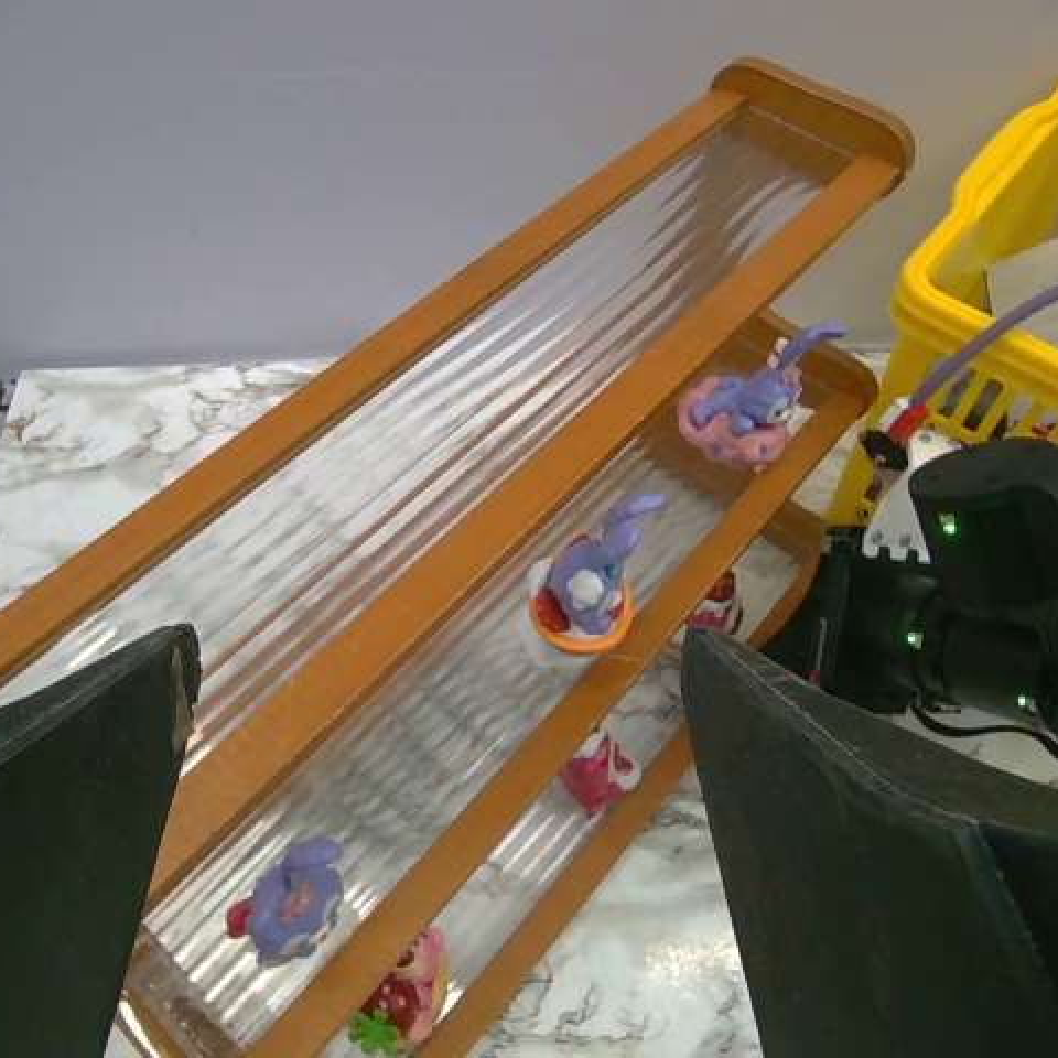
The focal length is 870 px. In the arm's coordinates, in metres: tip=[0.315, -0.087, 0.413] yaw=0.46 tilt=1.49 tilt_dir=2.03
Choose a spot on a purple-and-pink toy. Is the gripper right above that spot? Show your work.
Purple-and-pink toy: at (287, 913)
Spot straight below the gripper: (434, 977)
Error right in the picture ~ -0.052 m
Error up in the picture ~ -0.003 m
Picture right, in the arm's axes = (cos(yaw), sin(yaw)) = (cos(0.46), sin(0.46)) = (0.896, 0.444)
Picture up, in the arm's axes = (-sin(yaw), cos(yaw)) = (-0.444, 0.896)
Move = error right * picture right + error up * picture up = -0.052 * (0.896, 0.444) + (-0.003) * (-0.444, 0.896) = (-0.045, -0.026) m
Goal = tip + move = (0.315, -0.087) + (-0.045, -0.026) = (0.270, -0.113) m
Distance to move = sqrt((-0.045)**2 + (-0.026)**2) = 0.052 m
Lined up (within 0.02 m)? 0.052 >= 0.02, so no
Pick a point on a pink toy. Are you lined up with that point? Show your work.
Pink toy: at (602, 772)
Spot straight below the gripper: (434, 977)
Error right in the picture ~ 0.090 m
Error up in the picture ~ 0.100 m
Picture right, in the arm's axes = (cos(yaw), sin(yaw)) = (cos(0.46), sin(0.46)) = (0.896, 0.444)
Picture up, in the arm's axes = (-sin(yaw), cos(yaw)) = (-0.444, 0.896)
Move = error right * picture right + error up * picture up = 0.090 * (0.896, 0.444) + 0.100 * (-0.444, 0.896) = (0.036, 0.130) m
Goal = tip + move = (0.315, -0.087) + (0.036, 0.130) = (0.351, 0.043) m
Distance to move = sqrt(0.036**2 + 0.130**2) = 0.135 m
Lined up (within 0.02 m)? 0.135 >= 0.02, so no
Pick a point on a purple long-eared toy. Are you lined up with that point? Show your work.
Purple long-eared toy: at (587, 574)
Spot straight below the gripper: (434, 977)
Error right in the picture ~ 0.059 m
Error up in the picture ~ 0.122 m
Picture right, in the arm's axes = (cos(yaw), sin(yaw)) = (cos(0.46), sin(0.46)) = (0.896, 0.444)
Picture up, in the arm's axes = (-sin(yaw), cos(yaw)) = (-0.444, 0.896)
Move = error right * picture right + error up * picture up = 0.059 * (0.896, 0.444) + 0.122 * (-0.444, 0.896) = (-0.001, 0.136) m
Goal = tip + move = (0.315, -0.087) + (-0.001, 0.136) = (0.314, 0.049) m
Distance to move = sqrt((-0.001)**2 + 0.136**2) = 0.136 m
Lined up (within 0.02 m)? 0.136 >= 0.02, so no
